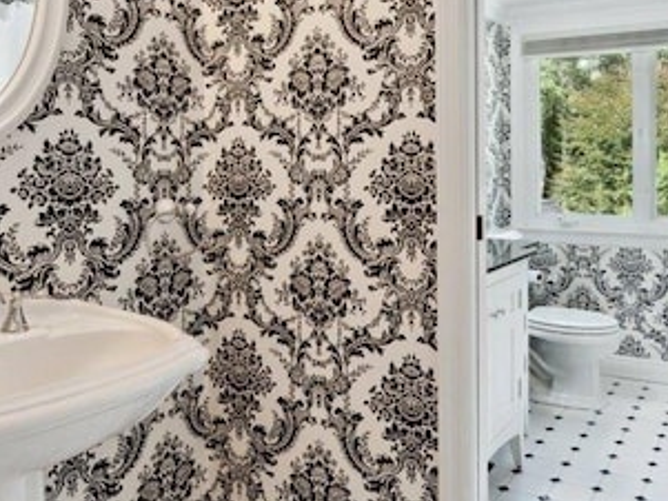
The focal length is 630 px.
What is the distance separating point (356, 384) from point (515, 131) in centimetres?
290

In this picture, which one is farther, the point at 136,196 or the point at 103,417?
the point at 136,196

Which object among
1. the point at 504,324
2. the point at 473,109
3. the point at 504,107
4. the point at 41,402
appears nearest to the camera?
the point at 41,402

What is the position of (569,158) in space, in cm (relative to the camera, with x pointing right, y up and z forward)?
(156, 61, 395)

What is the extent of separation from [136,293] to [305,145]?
61 centimetres

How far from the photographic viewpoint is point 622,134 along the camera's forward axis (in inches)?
147

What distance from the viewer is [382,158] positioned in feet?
5.24

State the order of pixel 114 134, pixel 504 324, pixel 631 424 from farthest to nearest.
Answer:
pixel 631 424, pixel 504 324, pixel 114 134

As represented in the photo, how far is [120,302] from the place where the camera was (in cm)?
179

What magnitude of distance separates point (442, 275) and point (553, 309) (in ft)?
7.71

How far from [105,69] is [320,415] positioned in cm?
108

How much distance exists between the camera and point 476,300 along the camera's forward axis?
1.52m

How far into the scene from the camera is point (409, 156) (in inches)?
61.1

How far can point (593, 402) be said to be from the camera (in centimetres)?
331

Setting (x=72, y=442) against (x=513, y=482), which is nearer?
(x=72, y=442)

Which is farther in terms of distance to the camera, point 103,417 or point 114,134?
point 114,134

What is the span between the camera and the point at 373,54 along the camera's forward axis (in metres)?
1.58

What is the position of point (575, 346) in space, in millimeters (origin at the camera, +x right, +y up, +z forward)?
(1291, -505, 3271)

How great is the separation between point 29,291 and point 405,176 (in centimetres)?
92

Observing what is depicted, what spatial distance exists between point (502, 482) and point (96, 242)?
1.83 metres

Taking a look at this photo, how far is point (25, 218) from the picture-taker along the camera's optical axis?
160 centimetres

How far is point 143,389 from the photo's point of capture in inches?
47.0

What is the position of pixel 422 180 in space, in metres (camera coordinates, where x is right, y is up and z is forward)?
(0.23, 0.18, 1.54)
